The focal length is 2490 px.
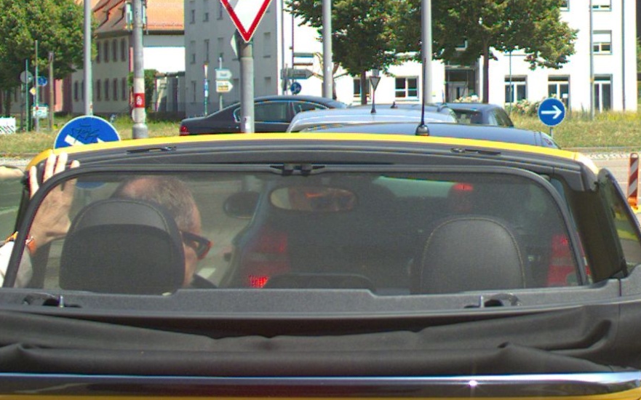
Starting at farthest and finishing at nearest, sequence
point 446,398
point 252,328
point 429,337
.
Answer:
1. point 429,337
2. point 252,328
3. point 446,398

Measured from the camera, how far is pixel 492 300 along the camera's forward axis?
4627mm

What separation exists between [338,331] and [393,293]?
154mm

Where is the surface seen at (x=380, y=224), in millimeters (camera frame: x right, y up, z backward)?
(112, -45, -4663)

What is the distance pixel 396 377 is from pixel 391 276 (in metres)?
0.94

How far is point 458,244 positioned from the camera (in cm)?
464

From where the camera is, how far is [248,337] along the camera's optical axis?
3850 mm

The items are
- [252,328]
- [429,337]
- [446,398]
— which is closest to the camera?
[446,398]

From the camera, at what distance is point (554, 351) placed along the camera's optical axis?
12.2 feet

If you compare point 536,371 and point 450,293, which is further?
point 450,293

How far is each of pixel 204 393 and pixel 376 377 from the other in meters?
0.27

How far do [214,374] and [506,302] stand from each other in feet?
3.55

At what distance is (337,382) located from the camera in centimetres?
370

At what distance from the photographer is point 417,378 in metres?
3.75

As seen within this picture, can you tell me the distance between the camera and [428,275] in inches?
183

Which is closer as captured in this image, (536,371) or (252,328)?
(536,371)

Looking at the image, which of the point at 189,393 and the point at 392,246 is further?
the point at 392,246

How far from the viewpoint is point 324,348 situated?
380 cm

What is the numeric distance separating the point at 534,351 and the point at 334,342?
31cm

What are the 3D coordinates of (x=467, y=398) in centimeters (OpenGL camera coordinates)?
(22, -29, -365)

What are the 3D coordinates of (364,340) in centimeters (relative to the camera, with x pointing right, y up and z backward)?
(7, -21, -383)

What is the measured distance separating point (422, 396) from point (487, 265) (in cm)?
108

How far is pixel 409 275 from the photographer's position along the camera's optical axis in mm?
4649
